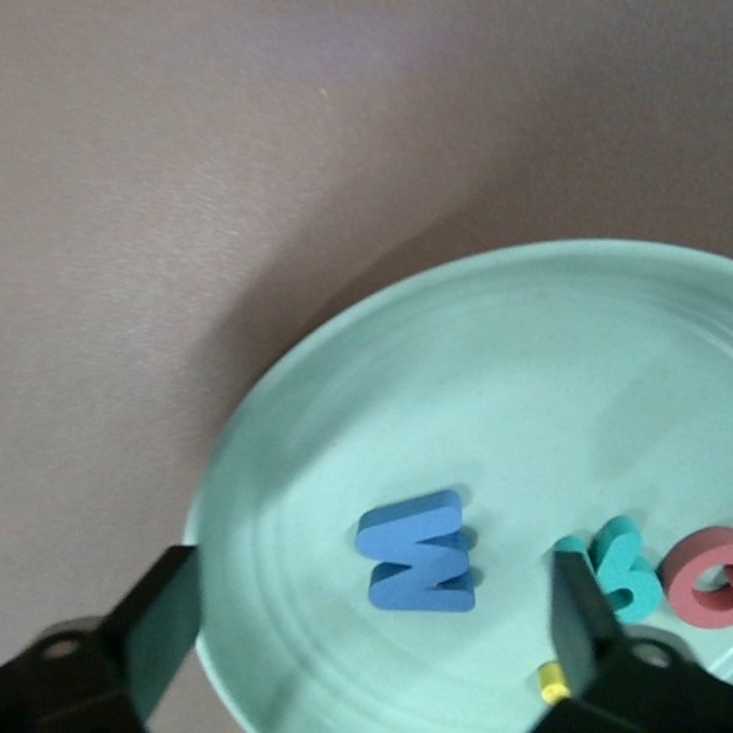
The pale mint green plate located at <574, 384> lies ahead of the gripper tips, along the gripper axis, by 1.5 cm.
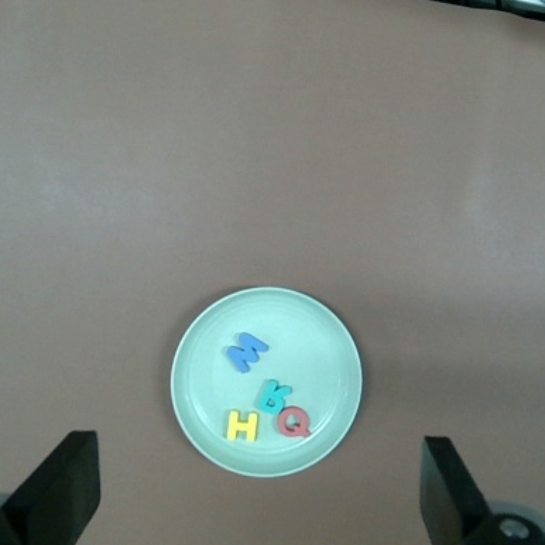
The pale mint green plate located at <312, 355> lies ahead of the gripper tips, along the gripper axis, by 42.6 cm.
